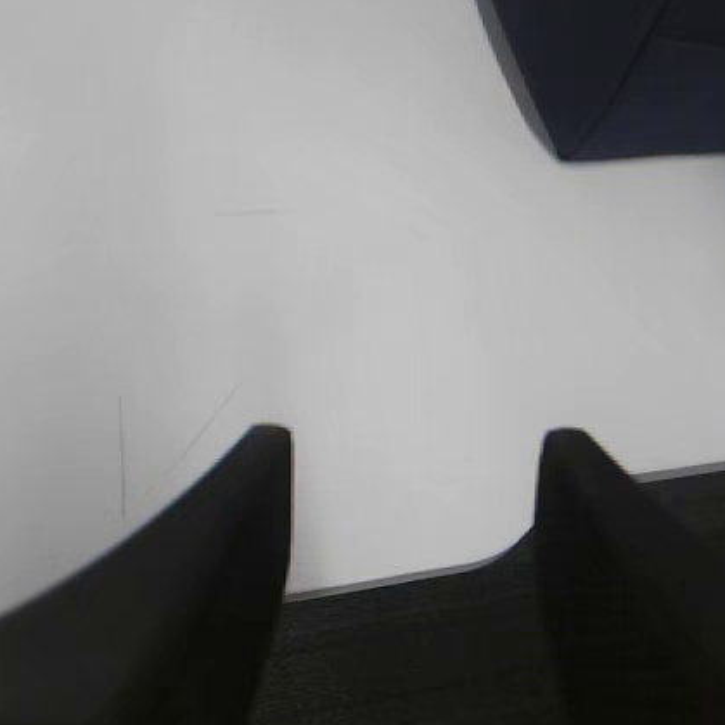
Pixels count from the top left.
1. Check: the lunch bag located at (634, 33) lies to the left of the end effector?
no
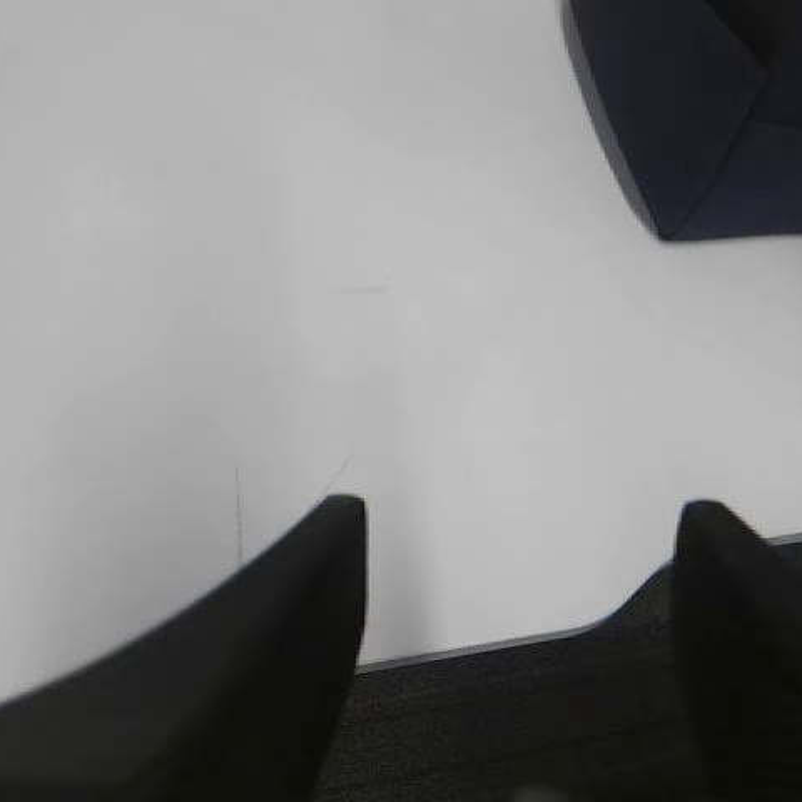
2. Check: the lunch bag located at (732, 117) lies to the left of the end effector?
no
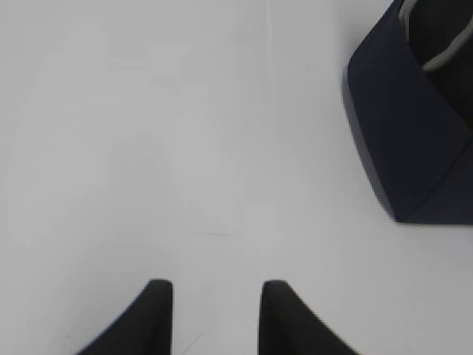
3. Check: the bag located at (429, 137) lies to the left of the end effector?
no
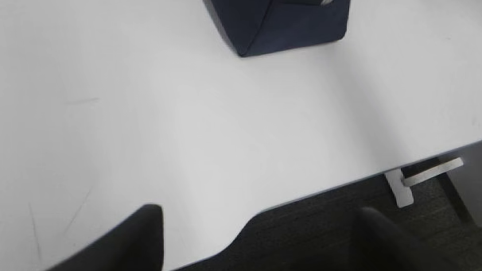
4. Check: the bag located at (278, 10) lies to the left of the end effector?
no
